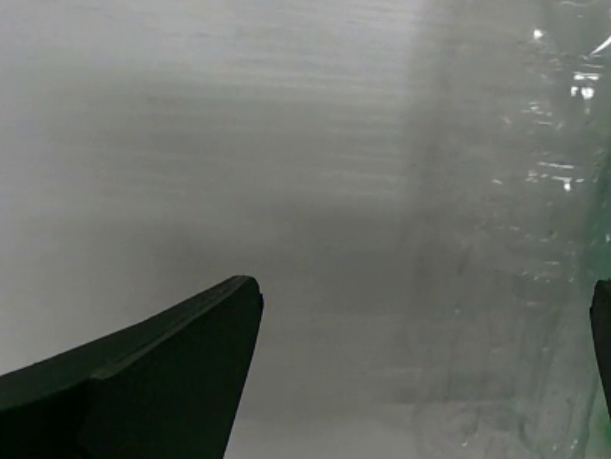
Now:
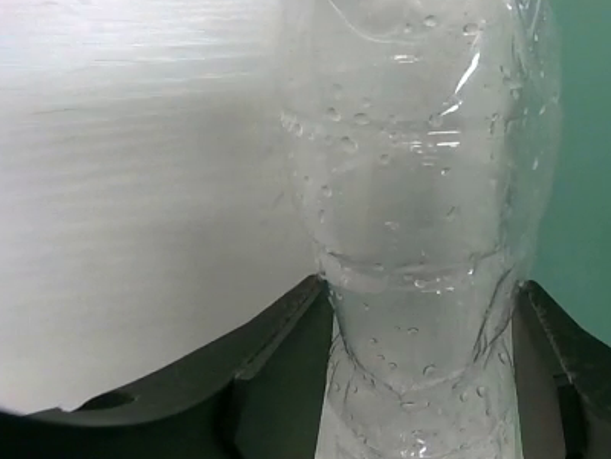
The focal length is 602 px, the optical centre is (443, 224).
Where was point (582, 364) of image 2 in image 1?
on the gripper
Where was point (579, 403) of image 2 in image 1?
on the gripper
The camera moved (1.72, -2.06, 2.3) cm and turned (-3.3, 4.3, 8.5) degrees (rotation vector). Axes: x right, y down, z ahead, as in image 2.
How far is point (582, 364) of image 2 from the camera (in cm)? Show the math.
Same point in image 1: it moves with the camera, so can't triangulate
Estimated depth ≈ 9.0 cm
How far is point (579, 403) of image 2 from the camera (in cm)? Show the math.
Same point in image 1: it moves with the camera, so can't triangulate
Estimated depth ≈ 7.4 cm
